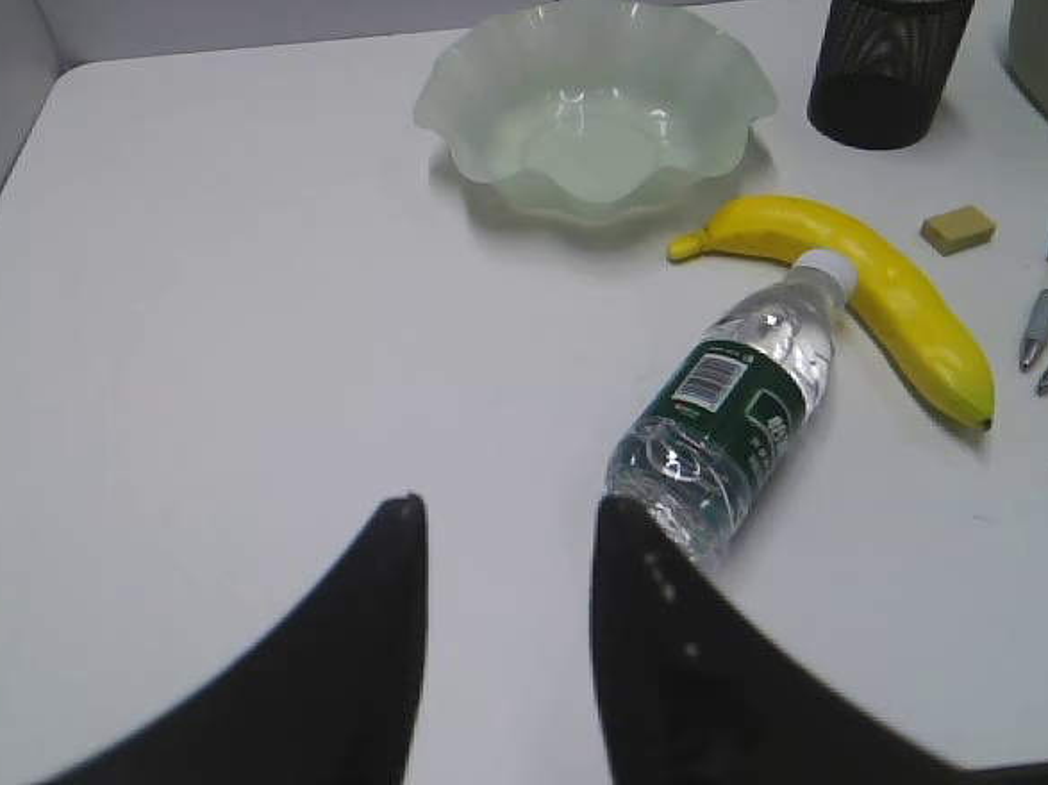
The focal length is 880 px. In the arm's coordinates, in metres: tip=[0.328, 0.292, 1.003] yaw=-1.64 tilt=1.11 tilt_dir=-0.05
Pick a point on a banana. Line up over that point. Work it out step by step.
Banana: pixel (889, 284)
Where the gripper would land: below the image
Gap right in the image ≈ 0.189 m
Gap up in the image ≈ 0.258 m
Image right, in the arm's axes = (cos(yaw), sin(yaw)) = (cos(-1.64), sin(-1.64)) = (-0.069, -0.998)
Image up, in the arm's axes = (-sin(yaw), cos(yaw)) = (0.998, -0.069)
Move = gap right × image right + gap up × image up = 0.189 × (-0.069, -0.998) + 0.258 × (0.998, -0.069) = (0.244, -0.206) m
Target = tip + move = (0.328, 0.292) + (0.244, -0.206) = (0.572, 0.086) m
Distance to move = √(0.244² + (-0.206)²) = 0.319 m
Lined up already (within 0.02 m)? 0.319 ≥ 0.02, so no
